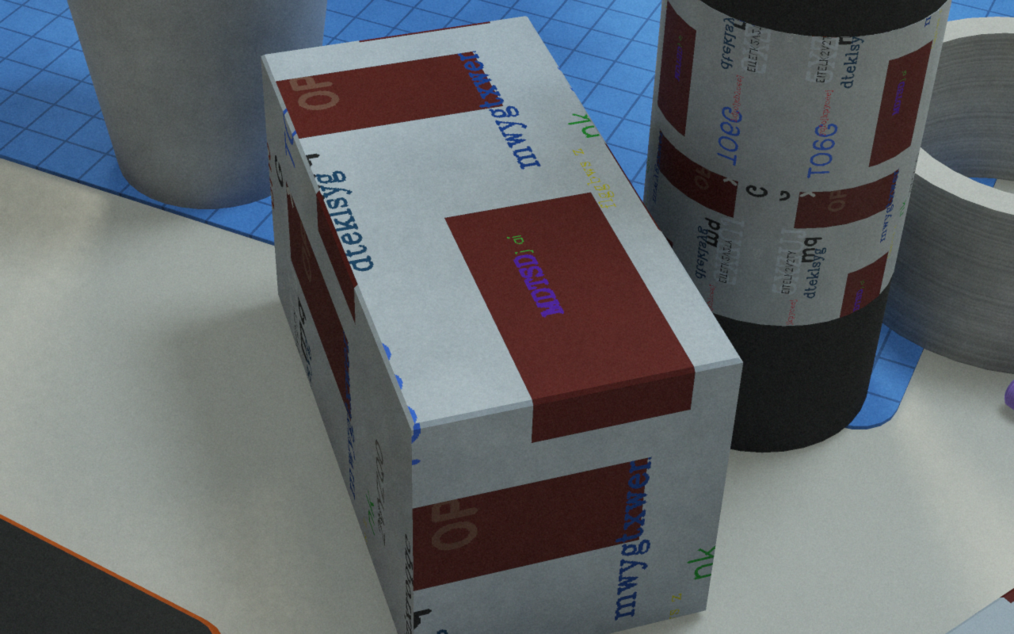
what is distance of the point at (207,62) to the camera
~0.458 meters
How much distance separates the camera from the box located at (495,337)?
~0.347 meters
what is distance of the point at (266,36) to the camera
~0.460 meters
